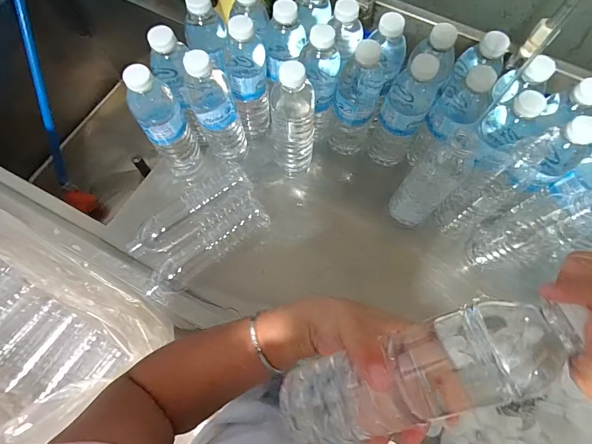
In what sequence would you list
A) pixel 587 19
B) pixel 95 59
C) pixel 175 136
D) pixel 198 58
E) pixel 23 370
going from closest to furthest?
pixel 198 58
pixel 175 136
pixel 587 19
pixel 23 370
pixel 95 59

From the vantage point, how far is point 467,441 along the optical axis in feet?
1.37

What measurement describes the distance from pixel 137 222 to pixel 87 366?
0.34 metres

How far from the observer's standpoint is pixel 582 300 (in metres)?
0.17

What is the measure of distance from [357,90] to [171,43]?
0.25 metres

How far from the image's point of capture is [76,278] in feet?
1.81

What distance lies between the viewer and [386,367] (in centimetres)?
21.1

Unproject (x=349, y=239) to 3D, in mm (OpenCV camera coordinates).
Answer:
(91, 29, 565)

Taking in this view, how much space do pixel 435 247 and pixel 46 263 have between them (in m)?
0.64

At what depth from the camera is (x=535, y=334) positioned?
19.7 cm

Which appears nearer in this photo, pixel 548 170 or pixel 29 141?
pixel 548 170

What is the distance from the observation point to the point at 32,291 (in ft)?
2.31

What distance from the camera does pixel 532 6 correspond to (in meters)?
0.56

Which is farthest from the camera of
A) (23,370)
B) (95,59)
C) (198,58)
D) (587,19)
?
(95,59)

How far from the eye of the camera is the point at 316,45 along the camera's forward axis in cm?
42.8

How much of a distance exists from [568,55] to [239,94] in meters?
0.59

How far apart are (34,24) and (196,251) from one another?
768 mm

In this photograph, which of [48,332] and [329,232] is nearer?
[329,232]

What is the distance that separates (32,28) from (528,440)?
1.23 m

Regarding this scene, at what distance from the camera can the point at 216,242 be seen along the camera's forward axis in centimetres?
51.4

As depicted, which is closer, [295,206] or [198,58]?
[198,58]

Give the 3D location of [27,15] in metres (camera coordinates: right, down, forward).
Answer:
(-0.623, -0.480, 0.778)

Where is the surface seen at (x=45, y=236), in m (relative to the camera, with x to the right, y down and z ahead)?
(-0.404, 0.023, 0.540)
